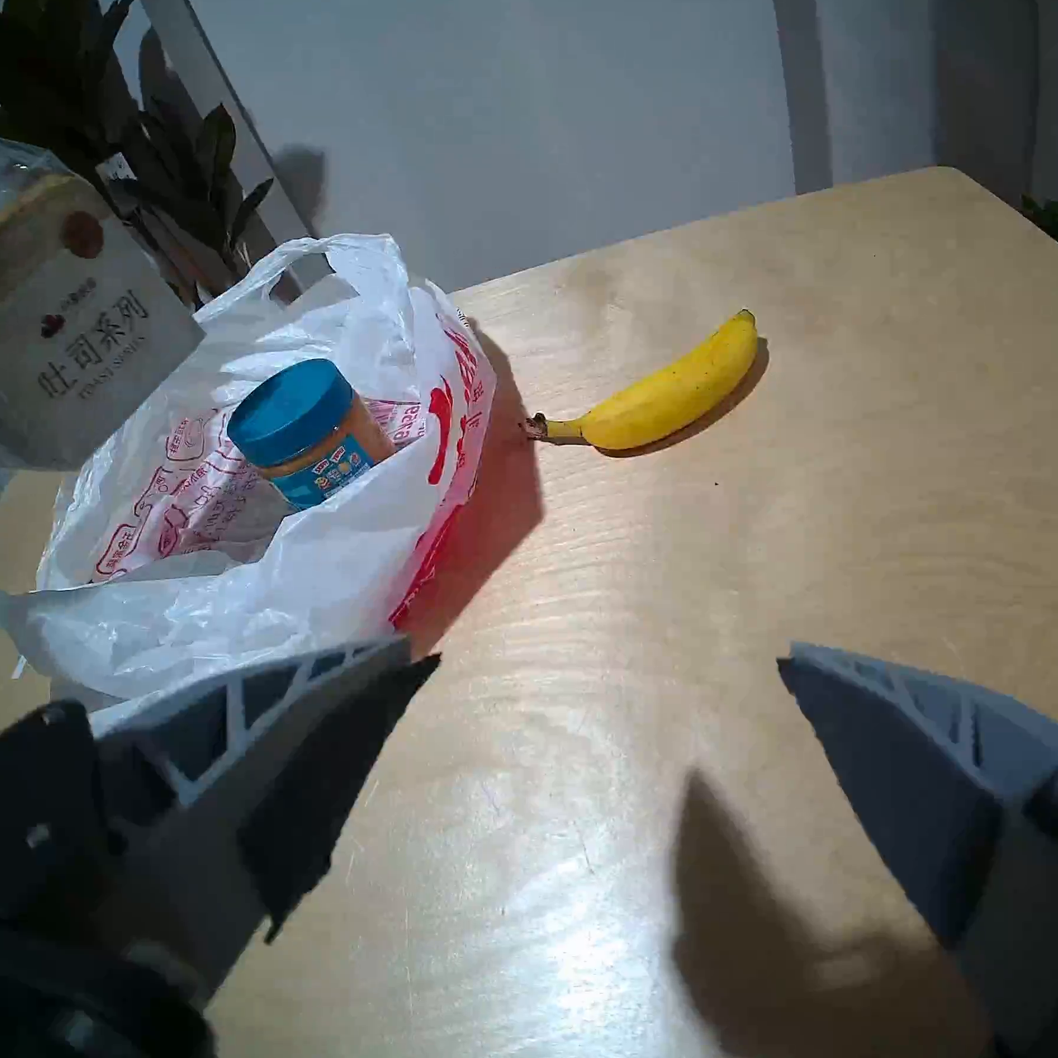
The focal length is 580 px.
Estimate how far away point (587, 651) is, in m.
0.260
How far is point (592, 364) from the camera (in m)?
0.414
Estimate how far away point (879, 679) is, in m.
0.089
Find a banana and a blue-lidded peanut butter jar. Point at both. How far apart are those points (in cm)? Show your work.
Banana: at (671, 397), depth ≈ 32.0 cm
Blue-lidded peanut butter jar: at (302, 426), depth ≈ 30.4 cm
Difference in the image plane ≈ 20.2 cm
Depth difference = 32.0 − 30.4 = 1.6 cm
Distance = √(difference in the image plane² + depth difference²) = √(20.2² + 1.6²) = 20.3 cm
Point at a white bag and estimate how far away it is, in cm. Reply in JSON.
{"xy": [186, 593], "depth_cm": 26.3}
